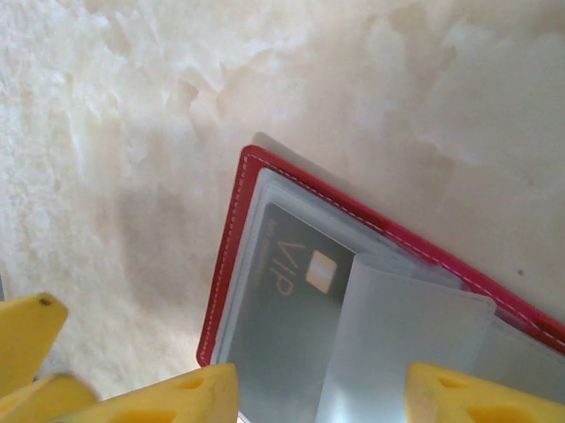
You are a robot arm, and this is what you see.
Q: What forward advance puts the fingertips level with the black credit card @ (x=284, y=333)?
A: 3.6 cm
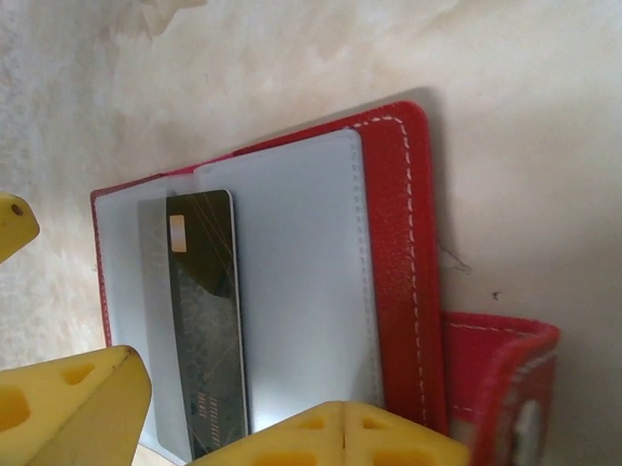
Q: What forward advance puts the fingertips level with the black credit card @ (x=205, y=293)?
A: 3.8 cm
